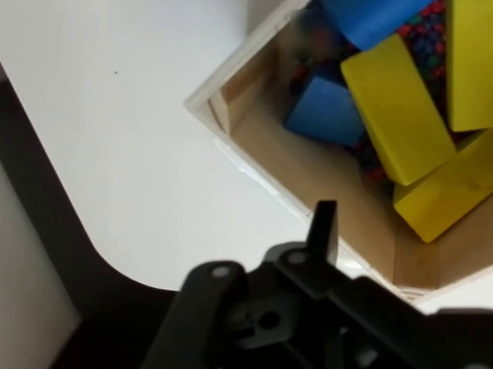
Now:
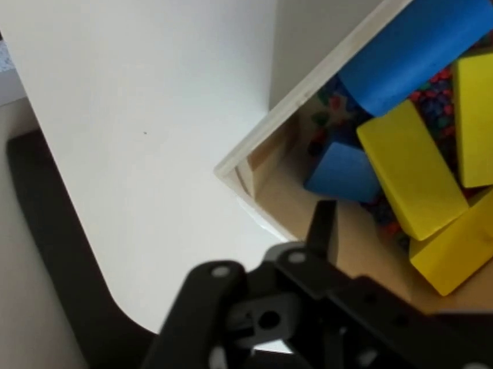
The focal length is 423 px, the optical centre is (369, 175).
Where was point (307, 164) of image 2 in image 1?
[287, 102]
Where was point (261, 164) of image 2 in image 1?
[237, 98]
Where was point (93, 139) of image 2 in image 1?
[55, 71]
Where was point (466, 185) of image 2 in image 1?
[454, 129]
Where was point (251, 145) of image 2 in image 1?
[226, 75]
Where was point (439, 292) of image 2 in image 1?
[423, 239]
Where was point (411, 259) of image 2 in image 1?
[395, 205]
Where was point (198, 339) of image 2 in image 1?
on the gripper
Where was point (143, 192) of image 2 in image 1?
[114, 131]
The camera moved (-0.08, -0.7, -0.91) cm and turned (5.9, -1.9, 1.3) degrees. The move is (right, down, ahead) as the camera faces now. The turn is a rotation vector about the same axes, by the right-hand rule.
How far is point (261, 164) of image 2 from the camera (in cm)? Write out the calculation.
In image 1: (237, 98)
Lens distortion: small
With the camera's turn undone = (237, 98) rotated by (-5.9, 1.9, -1.3) degrees = (253, 146)
Disparity in y = 146 - 164 = -18 px
Pixels from centre = 146 - 175 = -29 px
Depth = (focal length × move down - pixels from centre × move ahead) / disparity = (423 × (-0.7) - (-29) × (-0.91)) / (-18) = (-296.1 - 26.39) / (-18) = -322.49 / (-18) = 17.9 cm
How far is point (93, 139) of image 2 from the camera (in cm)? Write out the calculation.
In image 1: (55, 71)
Lens distortion: small
With the camera's turn undone = (55, 71) rotated by (-5.9, 1.9, -1.3) degrees = (80, 125)
Disparity in y = 125 - 139 = -14 px
Pixels from centre = 125 - 175 = -50 px
Depth = (focal length × move down - pixels from centre × move ahead) / disparity = (423 × (-0.7) - (-50) × (-0.91)) / (-14) = (-296.1 - 45.5) / (-14) = -341.6 / (-14) = 24.4 cm
